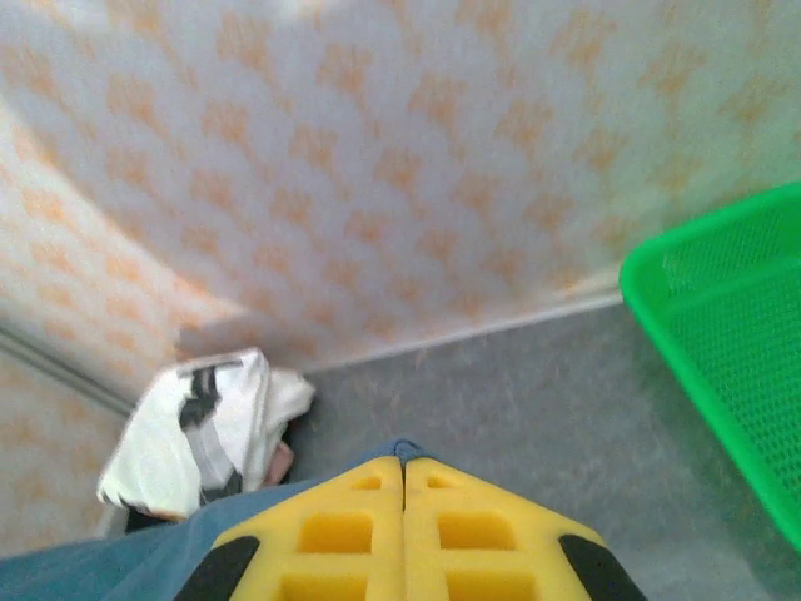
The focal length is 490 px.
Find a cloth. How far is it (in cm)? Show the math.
Position in the image: (204, 431)
Edge pixels: (157, 513), (258, 349)
Size in pixels = sqrt((258 - 157)^2 + (513 - 349)^2) = 193 px
True size ≈ 24.3 cm
Depth = focal length * true size / size in pixels = 490 * 24.3 / 193 = 61.7 cm
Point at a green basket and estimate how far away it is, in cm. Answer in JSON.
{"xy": [710, 288], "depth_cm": 59.8}
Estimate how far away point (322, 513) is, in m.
0.071
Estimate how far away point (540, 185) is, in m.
0.561
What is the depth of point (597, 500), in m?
0.518
